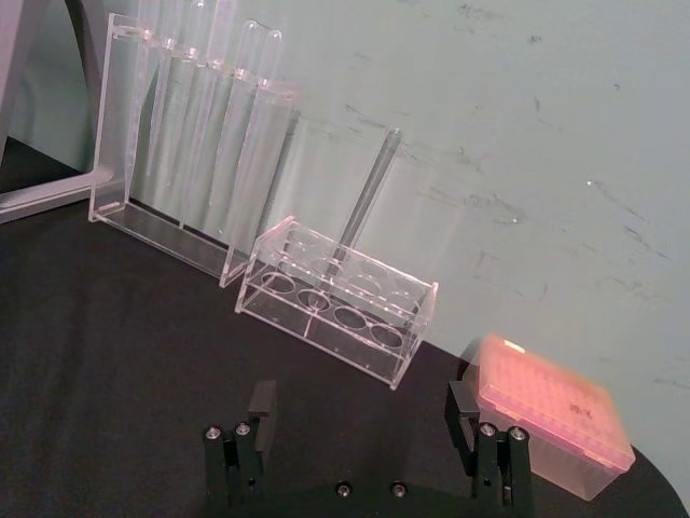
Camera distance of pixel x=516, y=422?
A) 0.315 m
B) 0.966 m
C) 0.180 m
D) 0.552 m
A) 0.315 m
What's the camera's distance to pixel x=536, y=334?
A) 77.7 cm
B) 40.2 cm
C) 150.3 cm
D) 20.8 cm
B) 40.2 cm
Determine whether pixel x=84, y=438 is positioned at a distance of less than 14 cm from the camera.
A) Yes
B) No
B) No
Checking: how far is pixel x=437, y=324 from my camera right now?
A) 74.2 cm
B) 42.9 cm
B) 42.9 cm
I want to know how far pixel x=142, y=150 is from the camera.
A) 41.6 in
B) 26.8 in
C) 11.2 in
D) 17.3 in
D) 17.3 in
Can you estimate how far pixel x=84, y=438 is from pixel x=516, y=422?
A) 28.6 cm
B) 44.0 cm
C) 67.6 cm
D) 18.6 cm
A) 28.6 cm
